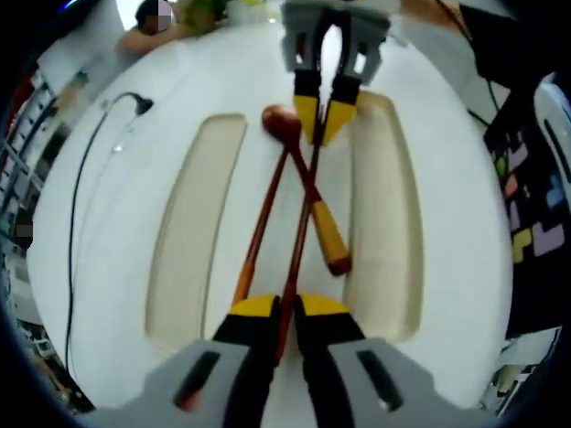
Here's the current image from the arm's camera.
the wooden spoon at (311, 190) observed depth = 147 millimetres
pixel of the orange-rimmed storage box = Orange-rimmed storage box not visible
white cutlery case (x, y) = (384, 213)
